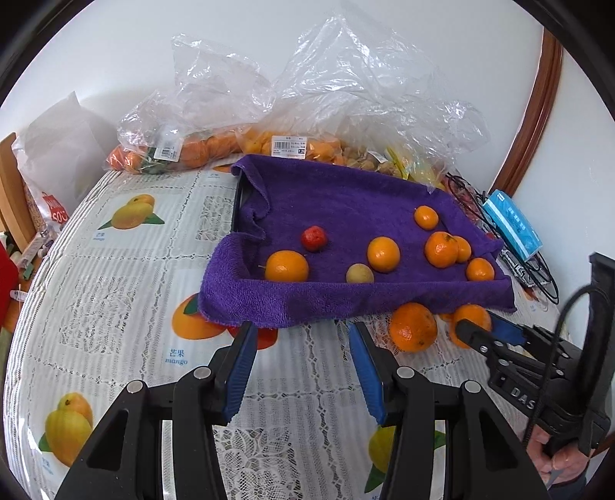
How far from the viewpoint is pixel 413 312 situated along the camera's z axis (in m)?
0.168

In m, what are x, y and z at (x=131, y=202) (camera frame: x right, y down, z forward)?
(-0.213, -0.080, 0.228)

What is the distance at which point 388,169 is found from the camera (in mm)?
359

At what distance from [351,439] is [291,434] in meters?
0.040

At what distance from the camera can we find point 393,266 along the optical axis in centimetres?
21.6

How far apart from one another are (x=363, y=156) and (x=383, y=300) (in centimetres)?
28.6

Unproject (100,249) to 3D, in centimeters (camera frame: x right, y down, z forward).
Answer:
(-20.9, -1.9, 17.7)

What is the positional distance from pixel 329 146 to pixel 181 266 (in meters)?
0.286

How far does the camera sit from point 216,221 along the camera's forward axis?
0.768ft

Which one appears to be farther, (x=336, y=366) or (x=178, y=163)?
(x=178, y=163)

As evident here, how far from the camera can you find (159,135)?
9.06 inches

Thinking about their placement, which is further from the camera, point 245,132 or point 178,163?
point 245,132

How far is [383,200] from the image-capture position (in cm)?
33.2

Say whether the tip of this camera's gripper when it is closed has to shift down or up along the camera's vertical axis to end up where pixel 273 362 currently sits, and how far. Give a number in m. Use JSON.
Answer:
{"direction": "down", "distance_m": 0.032}

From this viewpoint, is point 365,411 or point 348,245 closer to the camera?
point 365,411

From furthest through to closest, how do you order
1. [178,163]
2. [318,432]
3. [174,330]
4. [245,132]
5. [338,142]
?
[338,142]
[245,132]
[178,163]
[174,330]
[318,432]

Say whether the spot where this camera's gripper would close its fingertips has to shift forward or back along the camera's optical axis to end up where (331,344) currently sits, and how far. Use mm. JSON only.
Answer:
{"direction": "forward", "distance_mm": 42}

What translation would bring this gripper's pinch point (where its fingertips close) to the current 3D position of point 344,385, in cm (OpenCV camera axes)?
(3.0, 4.9, 2.1)

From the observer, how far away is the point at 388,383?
0.071 meters

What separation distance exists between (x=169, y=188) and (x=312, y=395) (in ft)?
0.928

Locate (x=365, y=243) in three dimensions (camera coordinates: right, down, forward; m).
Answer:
(0.068, -0.026, 0.252)

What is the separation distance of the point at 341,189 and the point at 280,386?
26.7cm

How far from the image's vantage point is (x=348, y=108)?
28.0cm

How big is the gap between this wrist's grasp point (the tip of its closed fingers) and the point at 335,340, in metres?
0.056

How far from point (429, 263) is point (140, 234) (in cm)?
32.6

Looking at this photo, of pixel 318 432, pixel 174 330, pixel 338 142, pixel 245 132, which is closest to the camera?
pixel 318 432

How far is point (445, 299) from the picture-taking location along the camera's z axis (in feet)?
0.632
